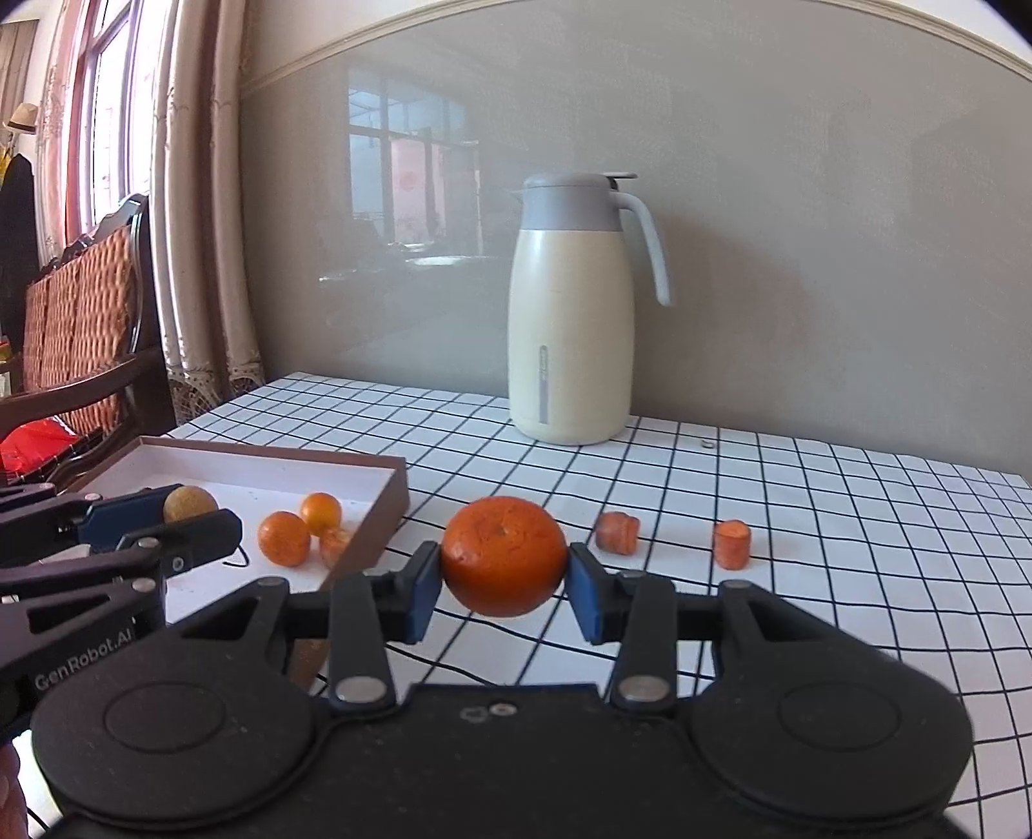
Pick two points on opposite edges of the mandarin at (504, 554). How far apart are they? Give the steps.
Actual size ~ 3.6 cm
Edge pixels: (504, 496), (504, 617)
Size in the image = 617 - 496 = 121 px
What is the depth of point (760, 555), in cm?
32.0
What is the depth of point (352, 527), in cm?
36.8
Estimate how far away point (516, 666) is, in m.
0.250
